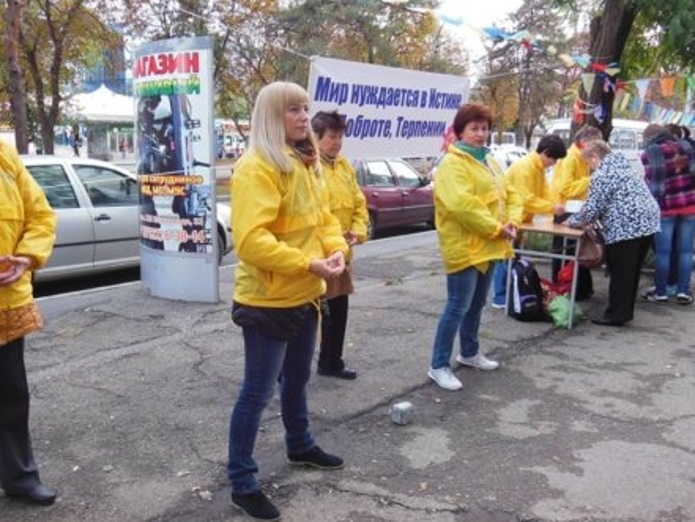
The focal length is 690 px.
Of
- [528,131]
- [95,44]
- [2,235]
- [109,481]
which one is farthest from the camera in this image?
[528,131]

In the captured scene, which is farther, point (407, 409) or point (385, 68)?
point (385, 68)

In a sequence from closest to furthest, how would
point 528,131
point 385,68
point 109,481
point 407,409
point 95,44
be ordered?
1. point 109,481
2. point 407,409
3. point 385,68
4. point 95,44
5. point 528,131

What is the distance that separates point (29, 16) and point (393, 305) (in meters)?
15.2

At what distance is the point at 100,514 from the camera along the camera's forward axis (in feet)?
9.70

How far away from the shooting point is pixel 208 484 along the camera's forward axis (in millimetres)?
3250

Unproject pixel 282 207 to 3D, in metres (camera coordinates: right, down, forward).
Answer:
(-0.27, -0.22, 2.87)

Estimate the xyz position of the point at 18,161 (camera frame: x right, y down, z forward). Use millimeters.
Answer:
(-1382, -417, 2853)

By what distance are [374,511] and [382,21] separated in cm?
2665

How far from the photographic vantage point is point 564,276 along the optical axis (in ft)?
21.7

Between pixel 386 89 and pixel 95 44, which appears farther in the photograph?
pixel 95 44

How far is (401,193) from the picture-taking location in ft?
44.5

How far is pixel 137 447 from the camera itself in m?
3.64

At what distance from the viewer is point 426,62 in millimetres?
31665

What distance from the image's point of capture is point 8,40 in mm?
14120

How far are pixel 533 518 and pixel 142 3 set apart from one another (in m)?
17.8

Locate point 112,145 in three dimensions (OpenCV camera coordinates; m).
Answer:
(-19.00, -9.30, 55.42)

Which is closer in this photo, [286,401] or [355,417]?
[286,401]

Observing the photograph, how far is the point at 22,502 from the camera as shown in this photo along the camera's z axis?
302cm

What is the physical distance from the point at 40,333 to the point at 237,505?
3.50m

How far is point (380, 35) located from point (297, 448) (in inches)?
1027

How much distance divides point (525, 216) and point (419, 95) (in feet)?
5.09

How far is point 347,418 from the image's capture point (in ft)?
13.5
